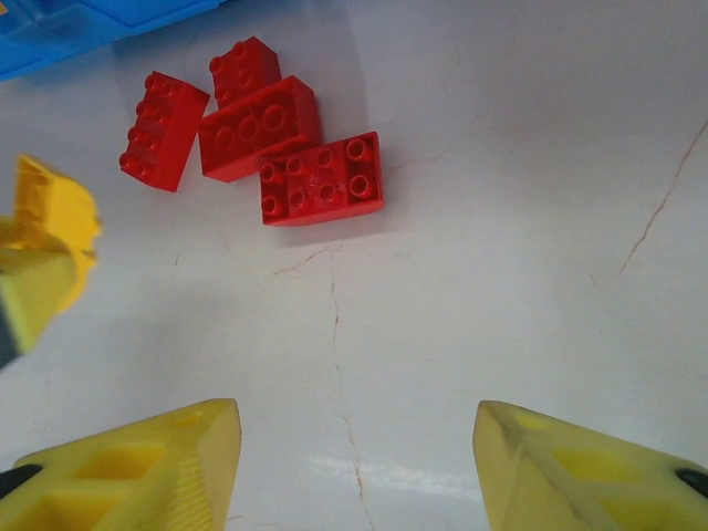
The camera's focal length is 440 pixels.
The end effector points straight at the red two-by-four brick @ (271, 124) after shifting four centimetres left and four centimetres up.
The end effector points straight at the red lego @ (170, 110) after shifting eleven centimetres left and four centimetres up.
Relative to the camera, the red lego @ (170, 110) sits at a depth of twenty-five centimetres.
